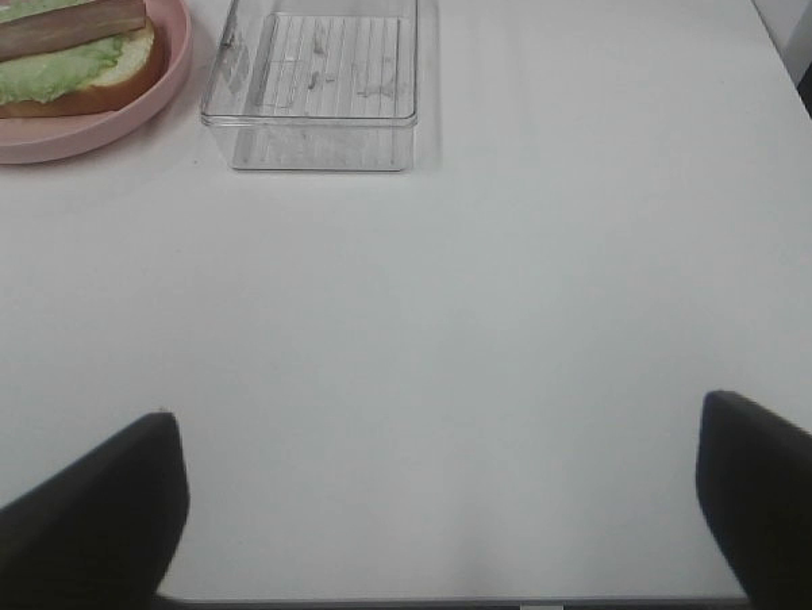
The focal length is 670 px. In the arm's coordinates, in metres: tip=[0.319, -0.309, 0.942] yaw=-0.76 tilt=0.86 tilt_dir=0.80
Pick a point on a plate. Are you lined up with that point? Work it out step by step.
Plate: pixel (34, 138)
Going straight down, the gripper lands at: (412, 568)
Gap right in the picture ≈ -0.251 m
Gap up in the picture ≈ 0.265 m
Picture right, in the arm's axes = (cos(yaw), sin(yaw)) = (cos(-0.76), sin(-0.76)) = (0.725, -0.689)
Picture up, in the arm's axes = (-sin(yaw), cos(yaw)) = (0.689, 0.725)
Move = gap right × picture right + gap up × picture up = -0.251 × (0.725, -0.689) + 0.265 × (0.689, 0.725) = (0.001, 0.365) m
Goal = tip + move = (0.319, -0.309) + (0.001, 0.365) = (0.320, 0.056) m
Length of the move = √(0.001² + 0.365²) = 0.365 m
Lined up (within 0.02 m)? 0.365 ≥ 0.02, so no
